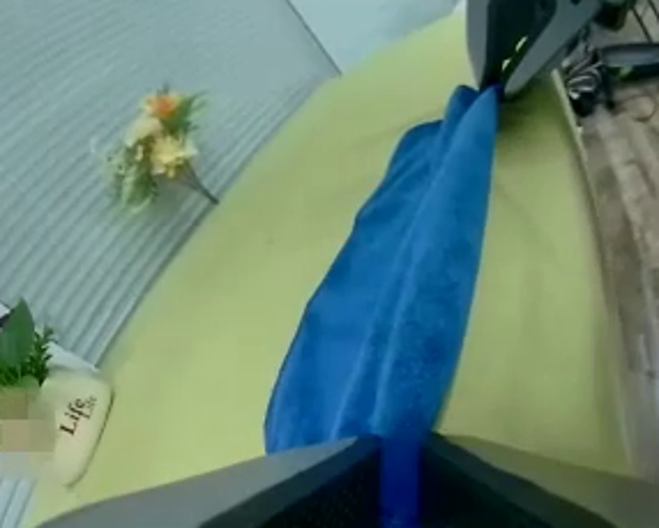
(1) what depth is the spot at pixel (607, 296) at
Solution: 117 millimetres.
(2) What's the straight distance from the towel at (388, 293) over to the flower sprig at (167, 146)?
Solution: 549 millimetres.
(3) What's the depth to the flower sprig at (167, 146)?
Solution: 562 millimetres.
(4) Which one's nearer, the spot at pixel (630, 44) or the spot at pixel (567, 3)?
Solution: The spot at pixel (567, 3).
(5) Does the towel at (388, 293) appear deeper in the image than the spot at pixel (485, 151)? (yes/no)
Solution: No.
